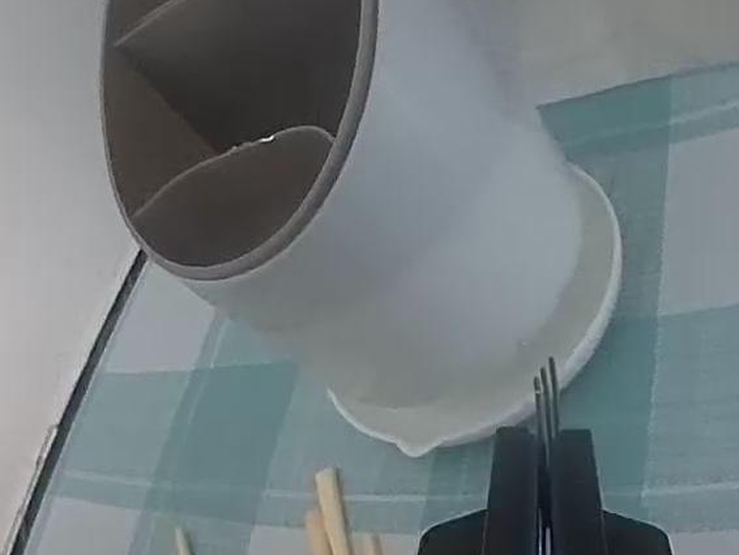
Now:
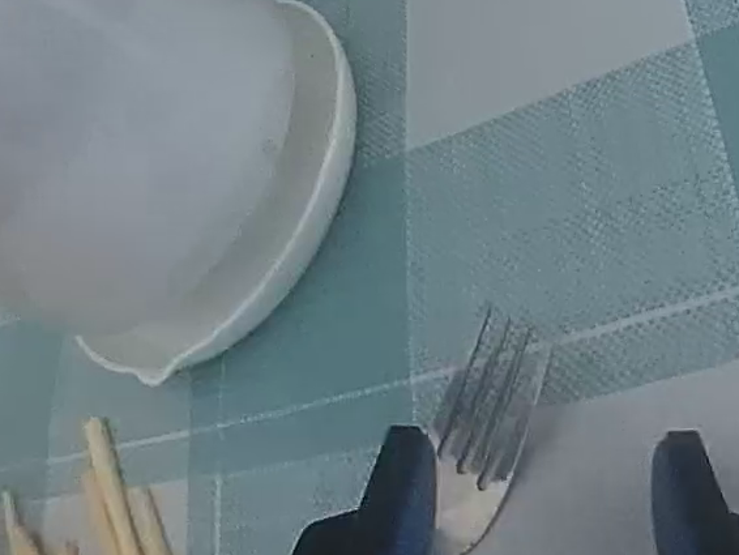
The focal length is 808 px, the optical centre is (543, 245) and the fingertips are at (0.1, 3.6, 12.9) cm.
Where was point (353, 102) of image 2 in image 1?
[620, 263]
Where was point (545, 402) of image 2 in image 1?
out of view
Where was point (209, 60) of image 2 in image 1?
[535, 209]
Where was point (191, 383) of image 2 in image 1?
[440, 457]
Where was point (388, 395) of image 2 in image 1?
[624, 500]
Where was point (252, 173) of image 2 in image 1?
[541, 307]
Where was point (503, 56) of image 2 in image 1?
out of view
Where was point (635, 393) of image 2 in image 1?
out of view
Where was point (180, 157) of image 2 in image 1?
[492, 286]
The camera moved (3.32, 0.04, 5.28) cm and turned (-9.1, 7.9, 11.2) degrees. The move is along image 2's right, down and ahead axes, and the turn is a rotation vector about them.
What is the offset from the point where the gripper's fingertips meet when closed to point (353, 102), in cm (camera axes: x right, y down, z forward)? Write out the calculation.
In image 1: (620, 263)
Lens distortion: small
Without the rotation = (620, 263) rotated by (9.1, -7.9, -11.2) degrees = (498, 130)
Disparity in x = 498 - 353 = 145 px
Pixels from centre = 498 - 543 = -45 px
Depth = (focal length * move right - pixels from centre * move ahead) / disparity = (808 * 3.32 - (-45) * 5.28) / 145 = (2682.56 - (-237.6)) / 145 = 2920.16 / 145 = 20.1 cm
Right of the camera ~ -4.9 cm
Down from the camera ~ -3.7 cm
From the fingertips = (right, down, depth) - fingertips = (-4.9, -3.7, 20.1) - (0.1, 3.6, 12.9) = (-5.0, -7.3, 7.2) cm
Between the fingers? no
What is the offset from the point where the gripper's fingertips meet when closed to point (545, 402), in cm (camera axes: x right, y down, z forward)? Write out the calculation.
In image 1: out of view, so can't triangulate
Depth ~ 14.6 cm
Right of the camera = (x - centre x) * depth / focal length = (545 - 543) * 14.6 / 808 = 0.0 cm
Down from the camera = (y - centre y) * depth / focal length = (402 - 245) * 14.6 / 808 = 2.8 cm
From the fingertips = (right, down, depth) - fingertips = (0.0, 2.8, 14.6) - (0.1, 3.6, 12.9) = (-0.1, -0.8, 1.7) cm
Between the fingers? no
